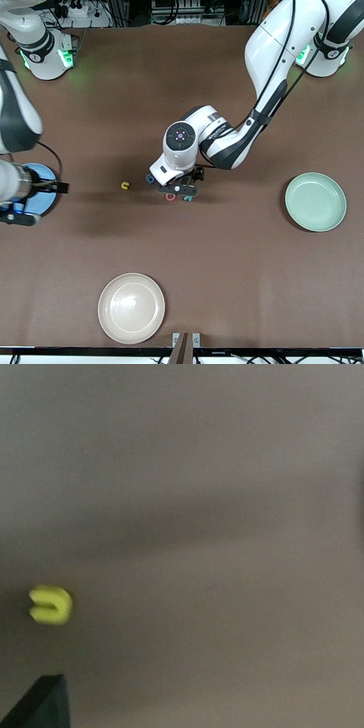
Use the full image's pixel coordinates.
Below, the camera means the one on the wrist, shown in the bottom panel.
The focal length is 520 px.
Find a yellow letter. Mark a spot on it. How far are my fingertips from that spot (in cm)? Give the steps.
Where the fingertips would meet: at (221, 680), depth ≈ 16.4 cm
Yellow letter: at (50, 604), depth ≈ 35.3 cm
Ahead = object depth − fingertip depth = 35.3 − 16.4 = 18.9 cm
Right of the fingertips ≈ -13.0 cm
Down from the fingertips ≈ 1.7 cm
Distance = √(ahead² + right² + down²) = √(18.9² + (-13.0)² + 1.7²) = 23.0 cm
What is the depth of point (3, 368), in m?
0.29
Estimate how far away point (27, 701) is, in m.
0.13
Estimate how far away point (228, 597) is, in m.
0.35
